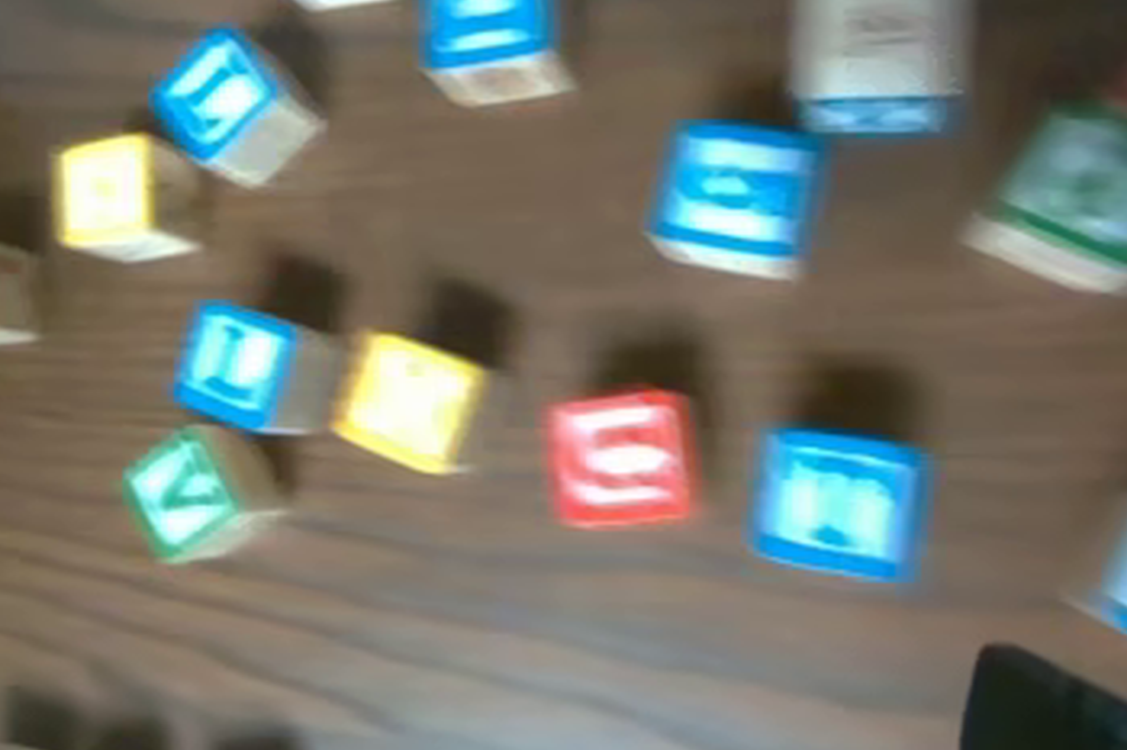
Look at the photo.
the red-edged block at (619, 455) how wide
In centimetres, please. 3.3 cm
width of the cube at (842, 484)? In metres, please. 0.035 m
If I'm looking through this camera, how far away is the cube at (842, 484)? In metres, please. 0.235 m
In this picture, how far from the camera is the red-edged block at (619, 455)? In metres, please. 0.253 m
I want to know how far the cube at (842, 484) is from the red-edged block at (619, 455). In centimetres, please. 5.0 cm
